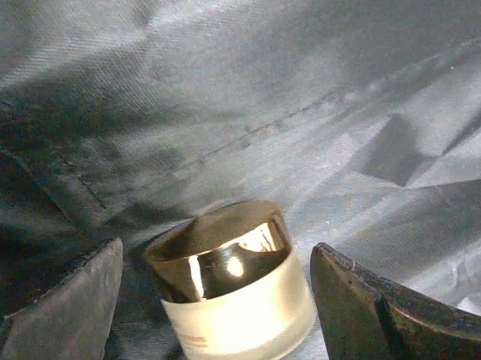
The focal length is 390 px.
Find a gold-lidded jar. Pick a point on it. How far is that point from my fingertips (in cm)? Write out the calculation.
Where the fingertips would meet: pixel (214, 249), depth ~ 14.9 cm
Gold-lidded jar: pixel (223, 260), depth ~ 12.6 cm
Forward = object depth - fingertip depth = 12.6 - 14.9 = -2.3 cm
Right of the fingertips ~ 0.3 cm
Down from the fingertips ~ 0.1 cm
Straight-line distance = sqrt(forward**2 + right**2 + down**2) = sqrt((-2.3)**2 + 0.3**2 + 0.1**2) = 2.3 cm
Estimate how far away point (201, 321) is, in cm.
13.0
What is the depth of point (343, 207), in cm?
18.7
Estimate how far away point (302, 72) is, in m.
0.11
